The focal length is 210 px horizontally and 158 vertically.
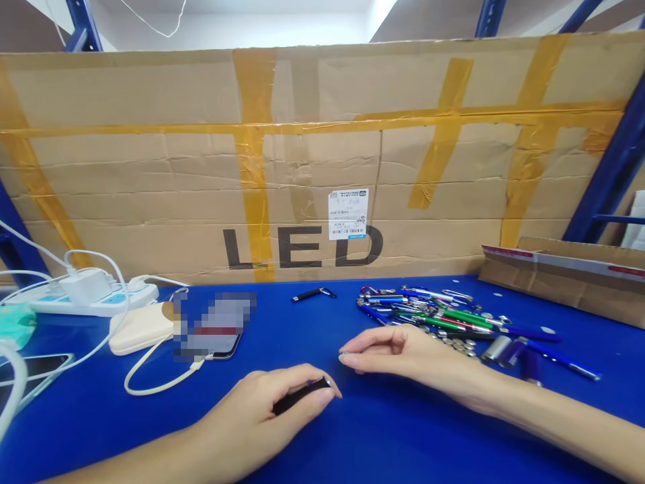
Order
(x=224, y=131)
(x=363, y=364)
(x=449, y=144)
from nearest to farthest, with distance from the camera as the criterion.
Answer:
(x=363, y=364) < (x=224, y=131) < (x=449, y=144)

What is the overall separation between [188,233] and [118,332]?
0.238 metres

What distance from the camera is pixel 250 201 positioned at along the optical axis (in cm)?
38.5

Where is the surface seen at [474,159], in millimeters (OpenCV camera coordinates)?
(264, -195, 435)

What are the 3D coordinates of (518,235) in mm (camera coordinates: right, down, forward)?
(417, -19, 550)

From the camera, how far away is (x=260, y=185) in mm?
376

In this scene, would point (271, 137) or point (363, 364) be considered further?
point (271, 137)

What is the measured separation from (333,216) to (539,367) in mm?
359

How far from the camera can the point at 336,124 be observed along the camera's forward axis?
373mm

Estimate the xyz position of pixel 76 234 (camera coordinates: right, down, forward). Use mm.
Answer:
(-483, -21, 337)

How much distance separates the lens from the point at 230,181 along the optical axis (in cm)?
36.0

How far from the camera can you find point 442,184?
1.469 ft

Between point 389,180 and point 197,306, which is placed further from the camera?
point 389,180

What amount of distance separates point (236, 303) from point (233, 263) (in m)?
0.119

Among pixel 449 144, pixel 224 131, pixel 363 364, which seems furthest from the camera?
pixel 449 144

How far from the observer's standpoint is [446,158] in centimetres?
42.2

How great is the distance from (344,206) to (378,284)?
0.224m

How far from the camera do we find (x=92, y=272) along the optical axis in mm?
293

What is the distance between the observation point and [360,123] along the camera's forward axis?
377mm

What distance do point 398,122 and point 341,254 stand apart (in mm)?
328

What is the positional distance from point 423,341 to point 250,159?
40.7cm

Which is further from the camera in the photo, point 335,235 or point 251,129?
point 335,235

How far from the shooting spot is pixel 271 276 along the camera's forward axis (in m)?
0.461
